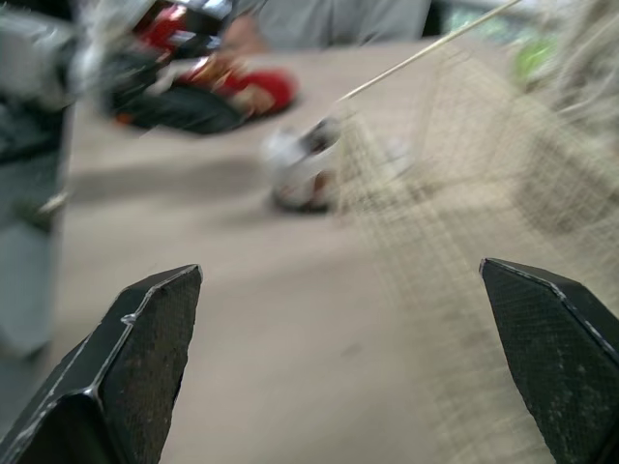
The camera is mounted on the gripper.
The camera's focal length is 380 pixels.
How far from pixel (103, 77) is pixel (524, 314)? Give it in centimeters.
31.0 cm

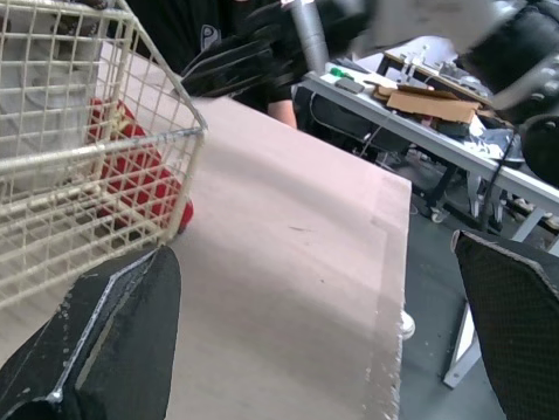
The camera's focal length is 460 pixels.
How far from pixel (545, 287) is pixel (373, 40)? Give it in centimeters.
29.9 cm

